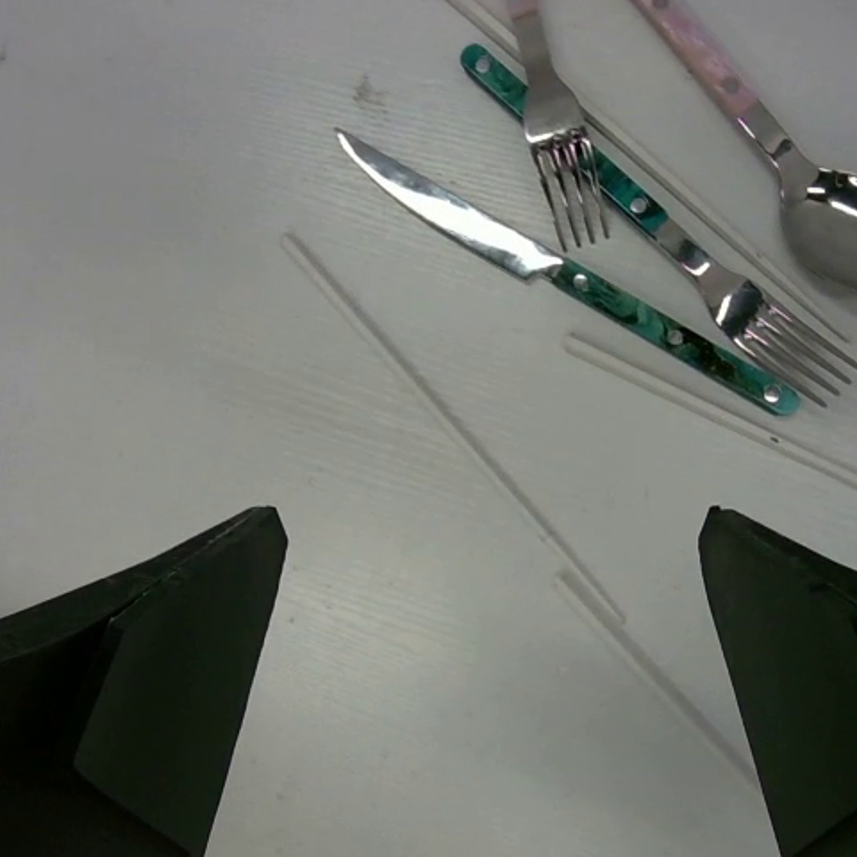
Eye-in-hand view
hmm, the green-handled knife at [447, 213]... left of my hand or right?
Left, I think.
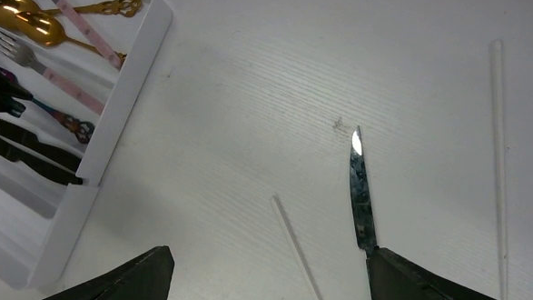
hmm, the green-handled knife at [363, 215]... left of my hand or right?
Right, I think.
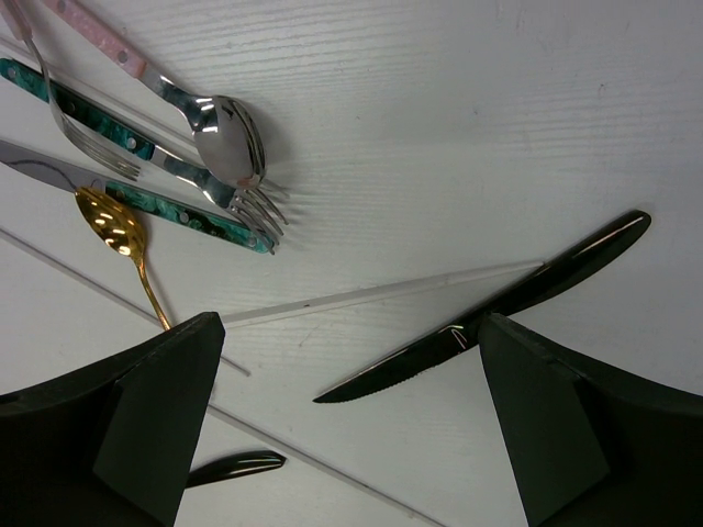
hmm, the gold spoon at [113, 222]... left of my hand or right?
Left, I think.
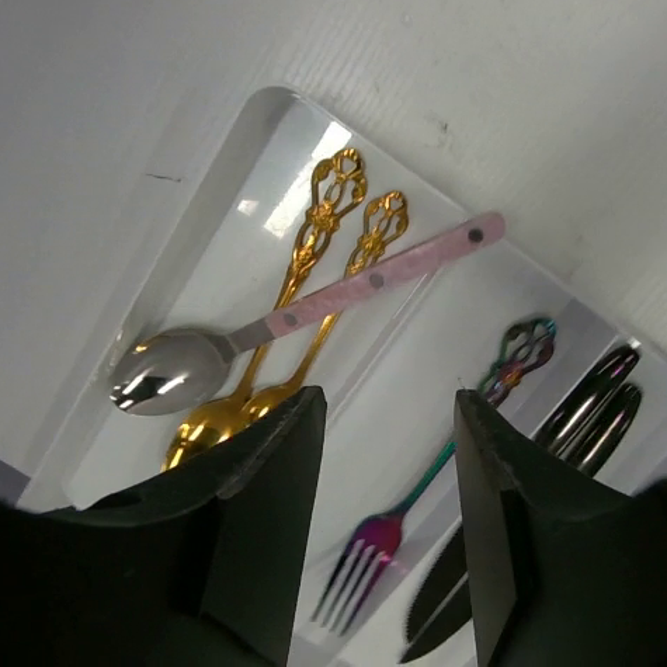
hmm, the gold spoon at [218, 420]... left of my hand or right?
Left, I think.
